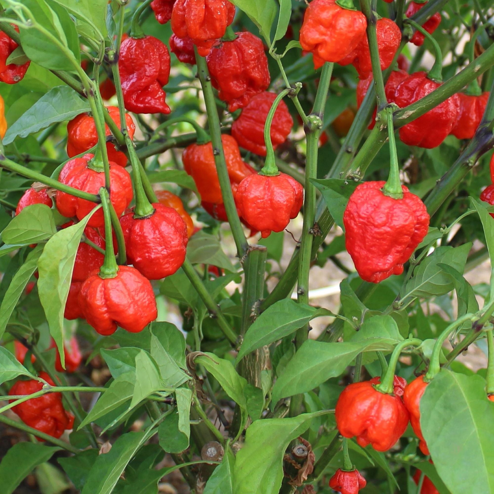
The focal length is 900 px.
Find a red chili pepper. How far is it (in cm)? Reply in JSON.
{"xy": [382, 230], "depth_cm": 43.1}
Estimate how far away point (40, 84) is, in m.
0.53
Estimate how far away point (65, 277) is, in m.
0.39
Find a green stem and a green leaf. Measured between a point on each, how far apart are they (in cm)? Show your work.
Green stem: pixel (220, 155), depth ≈ 54.5 cm
Green leaf: pixel (58, 277), depth ≈ 39.5 cm
Gap across the image ≈ 9.6 cm
Depth gap = 54.5 − 39.5 = 15.0 cm
Straight-line distance = √(gap across the image² + depth gap²) = √(9.6² + 15.0²) = 17.8 cm
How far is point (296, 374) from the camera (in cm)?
41.1
